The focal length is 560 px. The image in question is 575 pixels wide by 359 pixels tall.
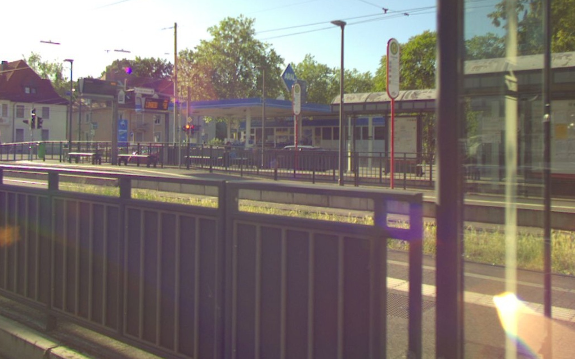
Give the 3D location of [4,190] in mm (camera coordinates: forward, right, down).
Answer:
(17183, -9044, 343)

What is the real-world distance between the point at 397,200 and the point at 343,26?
602cm

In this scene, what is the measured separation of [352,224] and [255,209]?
2.47 meters

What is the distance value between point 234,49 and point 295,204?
194 ft

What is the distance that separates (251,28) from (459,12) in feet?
242

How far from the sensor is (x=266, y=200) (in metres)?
14.3

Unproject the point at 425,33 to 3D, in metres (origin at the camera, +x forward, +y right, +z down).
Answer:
(41.80, 10.03, -10.48)

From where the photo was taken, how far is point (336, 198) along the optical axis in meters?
13.1

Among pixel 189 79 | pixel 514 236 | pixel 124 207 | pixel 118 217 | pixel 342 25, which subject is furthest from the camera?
pixel 189 79

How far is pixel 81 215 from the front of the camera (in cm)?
1116

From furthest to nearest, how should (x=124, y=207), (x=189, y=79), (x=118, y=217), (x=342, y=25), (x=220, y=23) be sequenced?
1. (x=220, y=23)
2. (x=189, y=79)
3. (x=342, y=25)
4. (x=124, y=207)
5. (x=118, y=217)

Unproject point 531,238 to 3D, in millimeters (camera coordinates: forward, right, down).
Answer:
(9684, 3895, 888)

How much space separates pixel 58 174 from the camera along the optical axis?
19975 mm

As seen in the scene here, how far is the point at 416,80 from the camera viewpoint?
39594 millimetres

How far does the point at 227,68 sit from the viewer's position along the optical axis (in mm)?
67872

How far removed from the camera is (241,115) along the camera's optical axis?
57.1 m

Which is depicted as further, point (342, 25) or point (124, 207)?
point (342, 25)

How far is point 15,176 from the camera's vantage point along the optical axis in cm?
2159

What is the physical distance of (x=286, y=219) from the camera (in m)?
11.7

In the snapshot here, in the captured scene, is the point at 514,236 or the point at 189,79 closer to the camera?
the point at 514,236

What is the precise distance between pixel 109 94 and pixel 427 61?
1183 inches

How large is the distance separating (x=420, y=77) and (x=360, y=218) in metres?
30.4

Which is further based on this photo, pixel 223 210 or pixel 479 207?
pixel 223 210
